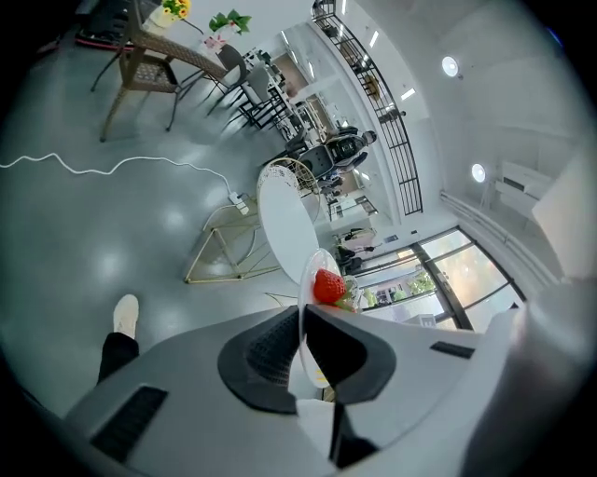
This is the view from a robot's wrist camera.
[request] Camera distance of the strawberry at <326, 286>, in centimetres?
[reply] I'd say 12.5 centimetres.
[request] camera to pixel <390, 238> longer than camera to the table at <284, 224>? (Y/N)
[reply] Y
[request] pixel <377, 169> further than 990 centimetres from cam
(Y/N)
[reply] N
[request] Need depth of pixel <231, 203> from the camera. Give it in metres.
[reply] Depth: 1.188 metres.
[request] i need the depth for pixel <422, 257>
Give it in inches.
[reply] Roughly 134.8 inches from the viewpoint.
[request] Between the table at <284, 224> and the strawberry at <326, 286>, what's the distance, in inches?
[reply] Estimated: 16.0 inches.
